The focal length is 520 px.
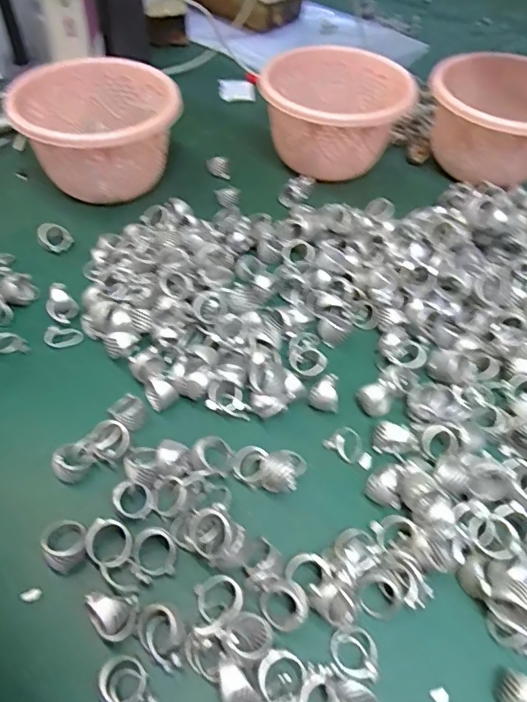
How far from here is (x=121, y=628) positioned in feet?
0.868

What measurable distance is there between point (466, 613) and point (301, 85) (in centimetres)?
51.1

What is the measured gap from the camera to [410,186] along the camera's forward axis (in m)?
0.580

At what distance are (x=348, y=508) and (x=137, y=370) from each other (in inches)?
6.62

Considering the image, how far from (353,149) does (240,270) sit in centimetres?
18.5

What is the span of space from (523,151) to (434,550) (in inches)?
16.15

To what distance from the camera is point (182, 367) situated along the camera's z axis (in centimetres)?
35.4

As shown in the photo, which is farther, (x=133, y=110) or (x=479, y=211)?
(x=133, y=110)

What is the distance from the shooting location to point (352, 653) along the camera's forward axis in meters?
0.275

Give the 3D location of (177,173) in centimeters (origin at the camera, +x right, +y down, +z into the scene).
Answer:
(-9.8, -20.2, 58.0)

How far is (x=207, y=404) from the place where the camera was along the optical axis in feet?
1.152

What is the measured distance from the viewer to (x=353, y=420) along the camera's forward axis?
0.366 meters

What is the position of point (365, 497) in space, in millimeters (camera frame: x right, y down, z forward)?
(65, 94, 335)

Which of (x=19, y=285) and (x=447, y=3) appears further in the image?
(x=447, y=3)

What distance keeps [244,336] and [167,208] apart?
0.578 feet

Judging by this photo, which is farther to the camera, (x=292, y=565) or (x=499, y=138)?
(x=499, y=138)

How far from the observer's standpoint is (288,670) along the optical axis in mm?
264

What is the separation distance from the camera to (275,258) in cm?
45.5

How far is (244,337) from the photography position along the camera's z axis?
0.368 m

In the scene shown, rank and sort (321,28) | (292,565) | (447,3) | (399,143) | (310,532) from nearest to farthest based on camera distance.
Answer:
(292,565), (310,532), (399,143), (321,28), (447,3)

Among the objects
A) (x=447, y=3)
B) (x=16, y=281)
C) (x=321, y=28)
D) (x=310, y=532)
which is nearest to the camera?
(x=310, y=532)

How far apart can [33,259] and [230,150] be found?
283 millimetres

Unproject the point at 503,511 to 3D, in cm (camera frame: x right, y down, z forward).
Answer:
(14.4, 9.6, 31.7)
